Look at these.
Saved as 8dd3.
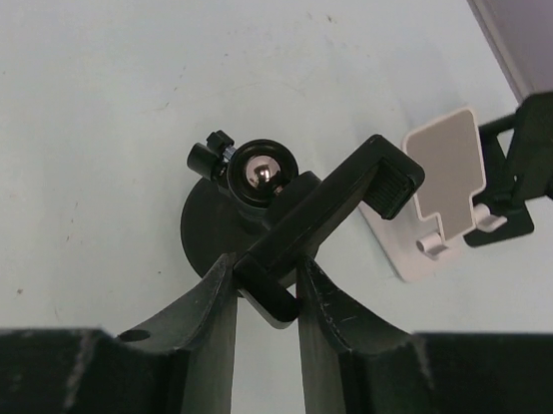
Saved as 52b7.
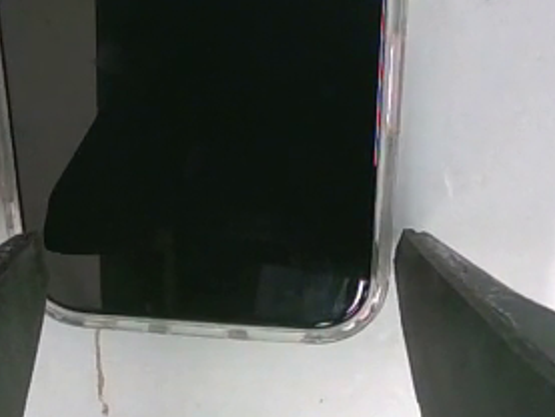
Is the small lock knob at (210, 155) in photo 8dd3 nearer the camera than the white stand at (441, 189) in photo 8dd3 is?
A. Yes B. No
A
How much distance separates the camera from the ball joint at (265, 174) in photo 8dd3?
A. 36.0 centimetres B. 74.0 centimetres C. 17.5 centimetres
C
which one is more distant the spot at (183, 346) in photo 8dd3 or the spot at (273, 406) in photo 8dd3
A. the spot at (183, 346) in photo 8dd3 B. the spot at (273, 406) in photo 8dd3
B
